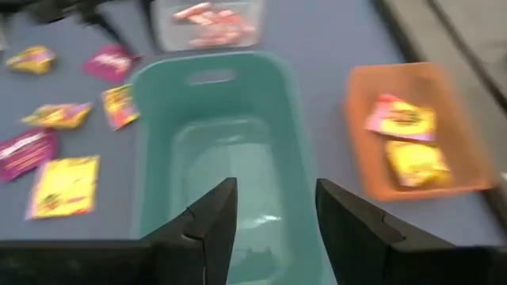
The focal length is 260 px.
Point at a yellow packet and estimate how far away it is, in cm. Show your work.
Pixel: (416, 158)
Endpoints: (392, 165), (442, 157)
Span in pixels = √((442 - 392)² + (165 - 157)²) = 51 px
Actual span ≈ 6.2 cm
Distance from the camera = focal length · actual span / span in pixels = 260 · 6.2 / 51 = 31.6 cm
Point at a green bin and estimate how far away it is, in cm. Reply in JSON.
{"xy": [223, 131], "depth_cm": 38.7}
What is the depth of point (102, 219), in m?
0.338
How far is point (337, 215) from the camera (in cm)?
8.4
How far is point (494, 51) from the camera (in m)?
1.488
